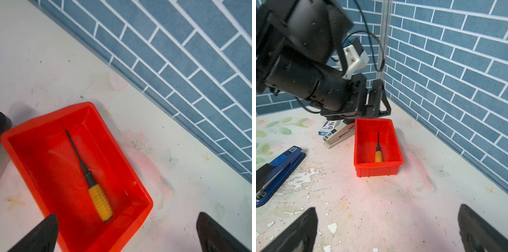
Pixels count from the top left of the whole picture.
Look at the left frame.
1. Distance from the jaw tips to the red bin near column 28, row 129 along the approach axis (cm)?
I'd say 11.5 cm.
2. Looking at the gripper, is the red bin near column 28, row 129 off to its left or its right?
Pretty sure it's left.
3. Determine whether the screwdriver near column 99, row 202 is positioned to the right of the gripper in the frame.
No
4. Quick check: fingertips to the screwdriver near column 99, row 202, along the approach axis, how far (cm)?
Still 9.7 cm.
